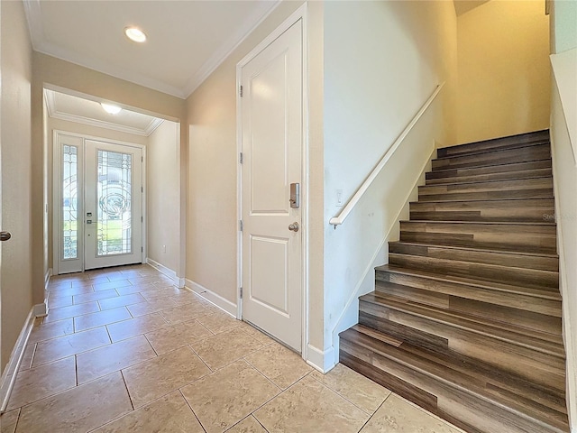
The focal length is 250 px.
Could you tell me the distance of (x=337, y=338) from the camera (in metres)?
1.71

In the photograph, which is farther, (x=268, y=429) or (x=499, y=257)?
(x=499, y=257)

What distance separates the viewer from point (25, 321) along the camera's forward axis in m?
2.06

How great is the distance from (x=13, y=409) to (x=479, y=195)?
3554mm

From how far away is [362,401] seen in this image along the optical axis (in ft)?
4.45

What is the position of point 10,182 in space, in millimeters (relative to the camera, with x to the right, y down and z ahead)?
(-1818, -221, 1628)

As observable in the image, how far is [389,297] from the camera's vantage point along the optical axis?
1879 millimetres

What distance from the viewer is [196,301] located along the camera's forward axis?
2.89m

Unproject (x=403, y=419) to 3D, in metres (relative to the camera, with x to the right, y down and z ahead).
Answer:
(0.57, 1.01, 1.24)

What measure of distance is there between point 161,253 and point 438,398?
4326 millimetres

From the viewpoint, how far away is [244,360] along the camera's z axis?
175 centimetres

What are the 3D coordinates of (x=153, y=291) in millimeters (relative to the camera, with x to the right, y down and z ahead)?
(-1759, 982, 3250)

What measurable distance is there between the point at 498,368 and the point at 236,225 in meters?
2.08

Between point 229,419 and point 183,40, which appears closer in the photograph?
point 229,419

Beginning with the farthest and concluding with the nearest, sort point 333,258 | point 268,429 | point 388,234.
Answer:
point 388,234
point 333,258
point 268,429

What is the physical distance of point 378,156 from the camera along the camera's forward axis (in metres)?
2.08

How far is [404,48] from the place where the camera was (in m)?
2.43

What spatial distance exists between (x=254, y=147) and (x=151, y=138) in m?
3.74

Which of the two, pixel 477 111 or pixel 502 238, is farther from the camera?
pixel 477 111

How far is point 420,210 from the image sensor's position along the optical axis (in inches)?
99.7

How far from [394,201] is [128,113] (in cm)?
434

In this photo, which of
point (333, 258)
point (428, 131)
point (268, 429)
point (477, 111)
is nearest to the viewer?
point (268, 429)

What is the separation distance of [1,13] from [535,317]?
3.42 m
